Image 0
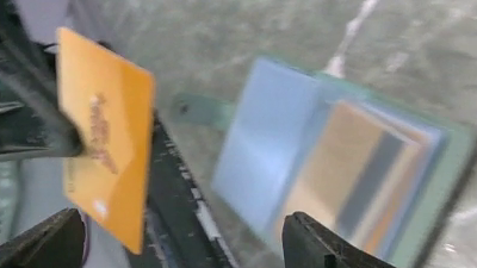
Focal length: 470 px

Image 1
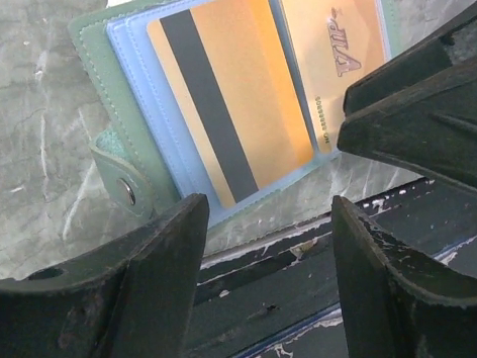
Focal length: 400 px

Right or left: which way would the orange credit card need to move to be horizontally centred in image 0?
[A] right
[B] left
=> [A] right
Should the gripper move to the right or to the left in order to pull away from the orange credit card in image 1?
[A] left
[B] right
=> [A] left
